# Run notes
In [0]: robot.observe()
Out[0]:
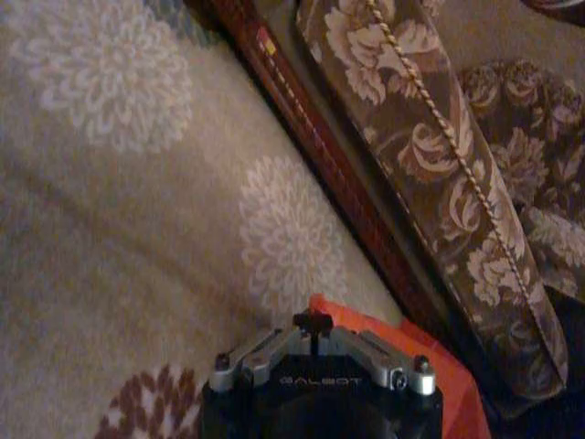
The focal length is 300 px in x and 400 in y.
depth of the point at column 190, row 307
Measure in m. About 0.586 meters
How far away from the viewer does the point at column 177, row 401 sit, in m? About 0.521 meters
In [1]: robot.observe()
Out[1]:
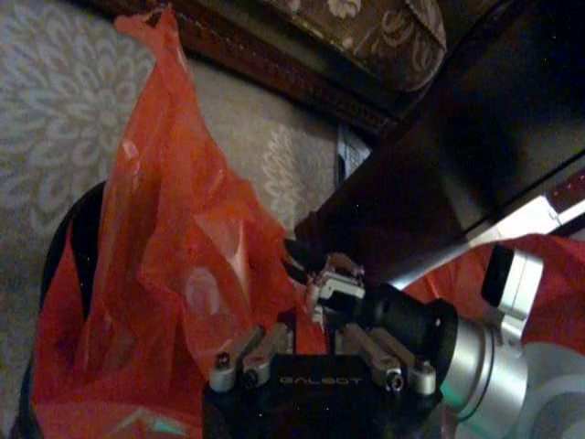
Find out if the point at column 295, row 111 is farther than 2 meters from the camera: No
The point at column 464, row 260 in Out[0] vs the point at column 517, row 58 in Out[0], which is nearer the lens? The point at column 464, row 260 in Out[0]
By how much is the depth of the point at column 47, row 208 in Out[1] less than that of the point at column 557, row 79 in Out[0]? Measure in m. 0.731 meters
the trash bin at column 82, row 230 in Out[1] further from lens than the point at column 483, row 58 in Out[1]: No
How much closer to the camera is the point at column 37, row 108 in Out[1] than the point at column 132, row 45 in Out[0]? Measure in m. 0.121 meters
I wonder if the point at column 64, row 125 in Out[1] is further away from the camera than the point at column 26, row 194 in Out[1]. Yes
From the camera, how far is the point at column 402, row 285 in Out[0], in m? About 1.056 meters
